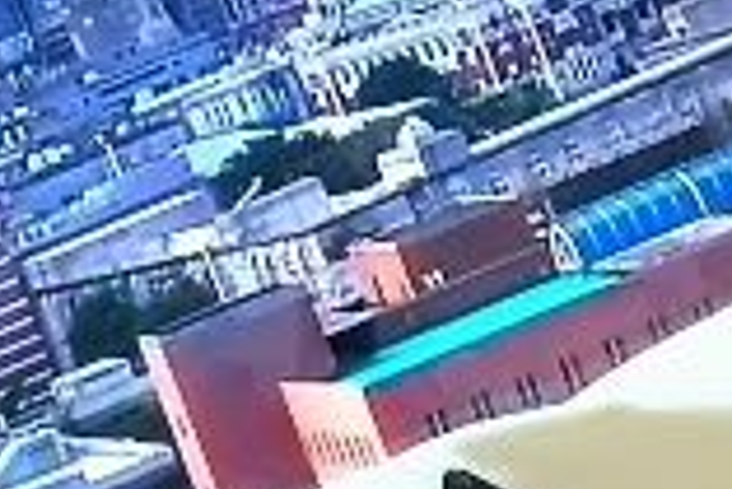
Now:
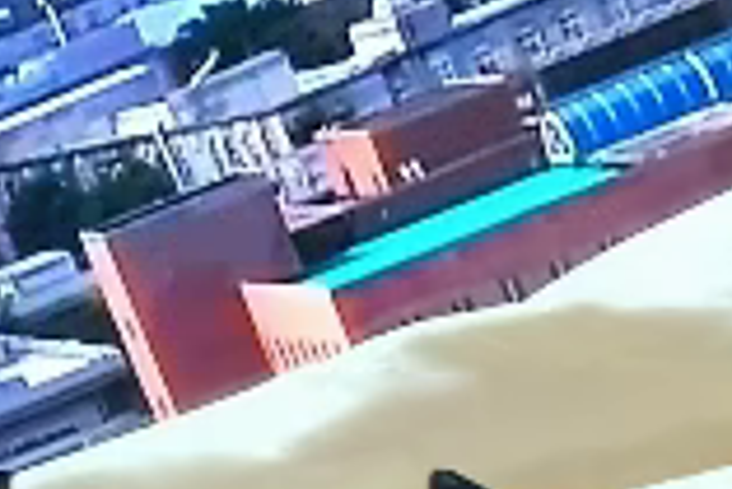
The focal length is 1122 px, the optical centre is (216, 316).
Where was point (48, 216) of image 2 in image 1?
[106, 329]
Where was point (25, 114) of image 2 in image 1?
[87, 236]
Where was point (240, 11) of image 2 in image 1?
[279, 144]
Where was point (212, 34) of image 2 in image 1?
[253, 165]
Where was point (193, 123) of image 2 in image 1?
[237, 243]
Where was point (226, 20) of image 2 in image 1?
[266, 152]
